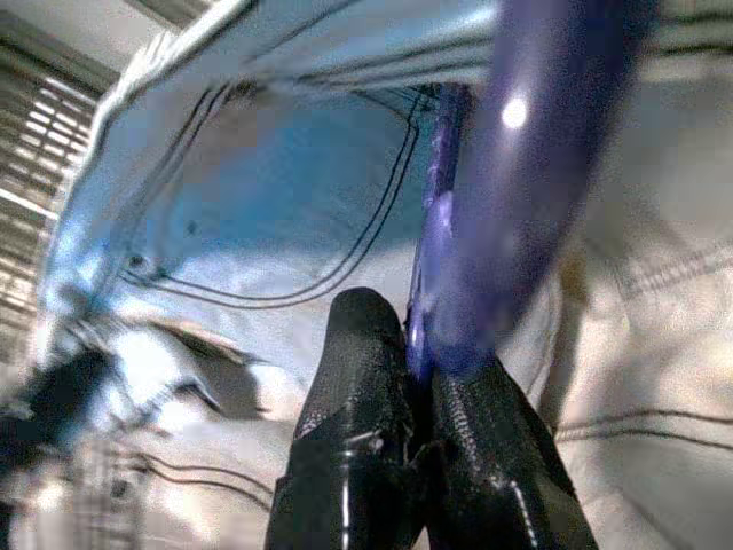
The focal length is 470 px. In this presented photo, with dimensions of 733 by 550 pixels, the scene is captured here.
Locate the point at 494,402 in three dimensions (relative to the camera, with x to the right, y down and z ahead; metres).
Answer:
(0.018, 0.018, 0.064)

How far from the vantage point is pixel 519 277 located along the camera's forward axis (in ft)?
0.215

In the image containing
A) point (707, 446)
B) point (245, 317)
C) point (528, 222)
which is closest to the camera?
point (528, 222)

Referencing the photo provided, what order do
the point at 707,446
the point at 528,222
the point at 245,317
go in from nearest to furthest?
the point at 528,222 → the point at 707,446 → the point at 245,317

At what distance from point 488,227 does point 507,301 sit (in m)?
0.011

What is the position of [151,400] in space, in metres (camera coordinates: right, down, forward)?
(-0.114, 0.069, 0.242)

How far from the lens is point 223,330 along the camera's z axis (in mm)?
245

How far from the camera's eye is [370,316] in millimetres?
75

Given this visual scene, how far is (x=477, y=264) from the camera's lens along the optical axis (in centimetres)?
6.6

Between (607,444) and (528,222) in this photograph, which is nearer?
(528,222)

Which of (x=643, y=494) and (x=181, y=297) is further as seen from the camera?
(x=181, y=297)

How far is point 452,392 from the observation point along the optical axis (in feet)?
0.218

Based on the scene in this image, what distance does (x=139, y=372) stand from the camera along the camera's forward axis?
240 millimetres

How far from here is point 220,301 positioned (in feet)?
0.805

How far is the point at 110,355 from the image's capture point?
0.787 ft

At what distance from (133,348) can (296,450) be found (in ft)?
0.692

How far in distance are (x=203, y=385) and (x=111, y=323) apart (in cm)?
6.1

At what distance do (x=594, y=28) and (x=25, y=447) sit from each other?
0.277m

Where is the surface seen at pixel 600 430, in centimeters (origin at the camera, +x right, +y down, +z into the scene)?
(10.9, 7.4, 21.2)

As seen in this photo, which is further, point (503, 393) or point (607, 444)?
point (607, 444)

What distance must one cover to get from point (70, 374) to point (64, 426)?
0.027 m

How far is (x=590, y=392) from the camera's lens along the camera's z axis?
0.739 ft

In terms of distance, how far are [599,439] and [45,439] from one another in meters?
0.268
